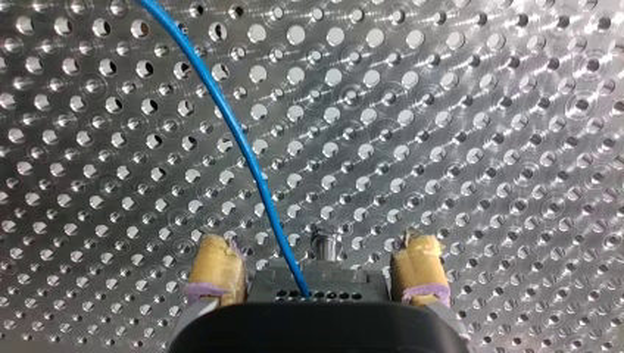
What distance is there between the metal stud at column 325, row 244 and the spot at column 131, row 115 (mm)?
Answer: 133 mm
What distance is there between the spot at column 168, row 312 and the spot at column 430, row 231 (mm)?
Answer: 182 mm
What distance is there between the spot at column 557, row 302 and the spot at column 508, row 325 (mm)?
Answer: 34 mm
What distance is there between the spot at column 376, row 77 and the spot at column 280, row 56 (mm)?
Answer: 51 mm
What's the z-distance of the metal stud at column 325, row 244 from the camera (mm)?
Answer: 266 mm
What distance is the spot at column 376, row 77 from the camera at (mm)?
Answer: 232 mm
